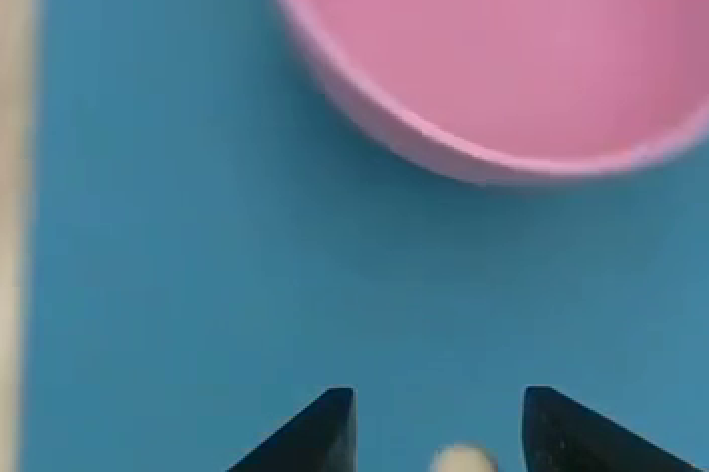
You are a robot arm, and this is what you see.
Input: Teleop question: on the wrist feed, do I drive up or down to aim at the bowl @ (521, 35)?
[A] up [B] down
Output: A
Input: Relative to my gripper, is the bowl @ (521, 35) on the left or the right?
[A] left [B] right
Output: B
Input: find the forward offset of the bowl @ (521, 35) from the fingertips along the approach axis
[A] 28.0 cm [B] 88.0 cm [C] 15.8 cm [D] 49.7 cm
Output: C
